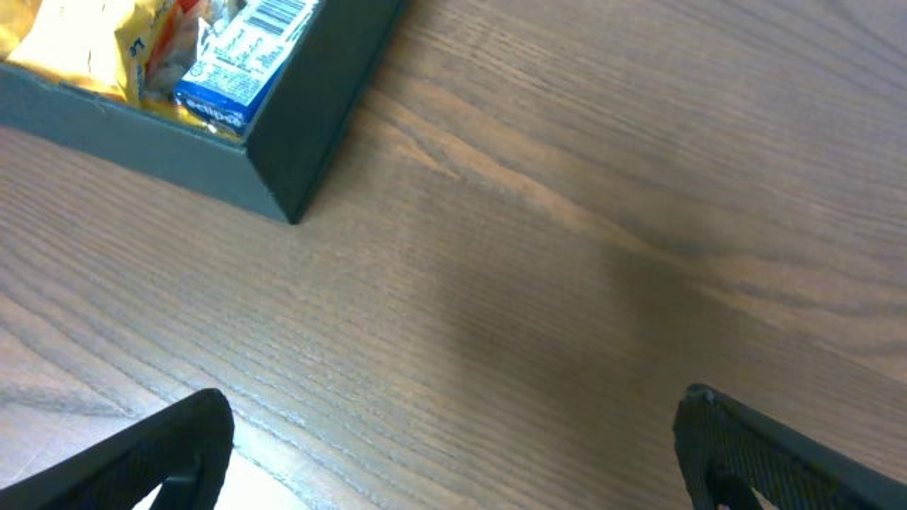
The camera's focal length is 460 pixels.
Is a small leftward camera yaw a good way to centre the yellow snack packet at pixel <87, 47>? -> yes
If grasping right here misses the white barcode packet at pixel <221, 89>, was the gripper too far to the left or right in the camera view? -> right
